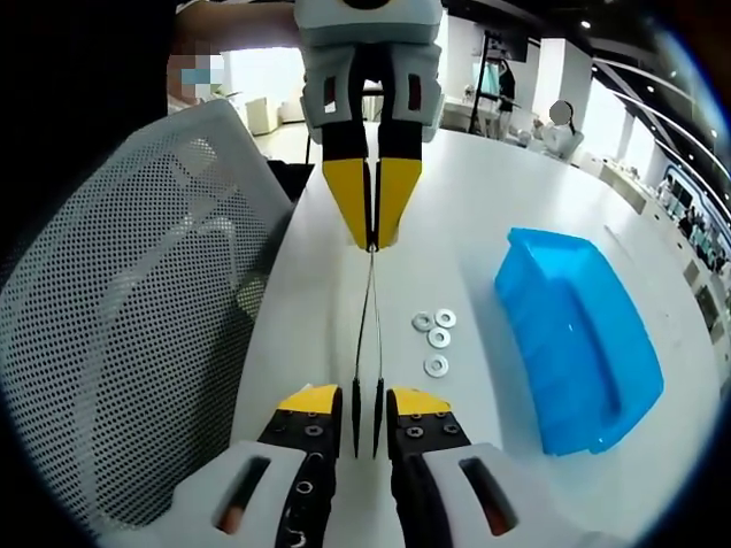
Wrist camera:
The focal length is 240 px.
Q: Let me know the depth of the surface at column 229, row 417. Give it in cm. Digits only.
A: 13.7
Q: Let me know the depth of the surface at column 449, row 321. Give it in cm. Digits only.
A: 16.4
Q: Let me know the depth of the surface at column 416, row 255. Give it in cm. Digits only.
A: 21.2
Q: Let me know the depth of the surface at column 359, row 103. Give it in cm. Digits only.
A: 10.7
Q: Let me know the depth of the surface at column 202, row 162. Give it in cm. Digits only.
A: 16.6
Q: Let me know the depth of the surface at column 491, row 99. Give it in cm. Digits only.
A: 133.0
